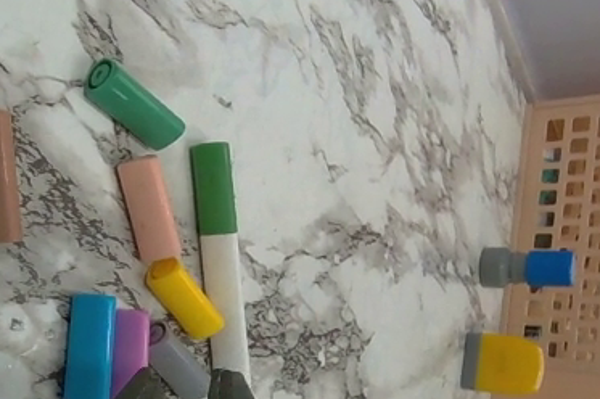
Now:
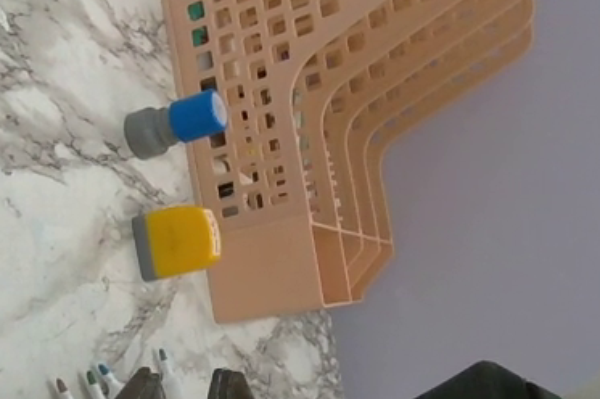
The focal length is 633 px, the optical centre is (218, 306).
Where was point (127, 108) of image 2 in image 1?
[485, 242]
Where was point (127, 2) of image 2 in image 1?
[503, 156]
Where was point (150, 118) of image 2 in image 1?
[507, 257]
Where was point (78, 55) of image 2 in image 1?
[472, 193]
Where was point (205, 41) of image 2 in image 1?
[550, 202]
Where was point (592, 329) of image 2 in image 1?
out of view
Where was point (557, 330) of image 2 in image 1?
out of view
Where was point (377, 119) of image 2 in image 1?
out of view
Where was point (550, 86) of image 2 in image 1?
out of view
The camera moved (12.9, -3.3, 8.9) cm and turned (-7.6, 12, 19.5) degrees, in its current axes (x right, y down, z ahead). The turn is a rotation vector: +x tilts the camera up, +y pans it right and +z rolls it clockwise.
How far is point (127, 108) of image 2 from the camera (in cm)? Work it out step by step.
Match in image 1: (485, 242)
Lens distortion: small
Without the rotation = (485, 242) rotated by (7.6, -12, -19.5) degrees = (299, 101)
Shift in x = 299 - 127 = 172 px
Pixels from centre = 299 - 218 = 81 px
Depth = (focal length · move right - pixels from centre · move ahead) / shift = (633 · 12.9 - 81 · 8.9) / 172 = (8165.7 - 720.9) / 172 = 7444.8 / 172 = 43.3 cm
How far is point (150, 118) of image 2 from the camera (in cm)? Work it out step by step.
Match in image 1: (507, 257)
Lens distortion: small
Without the rotation = (507, 257) rotated by (7.6, -12, -19.5) degrees = (322, 109)
Shift in x = 322 - 150 = 172 px
Pixels from centre = 322 - 218 = 104 px
Depth = (focal length · move right - pixels from centre · move ahead) / shift = (633 · 12.9 - 104 · 8.9) / 172 = (8165.7 - 925.6) / 172 = 7240.1 / 172 = 42.1 cm
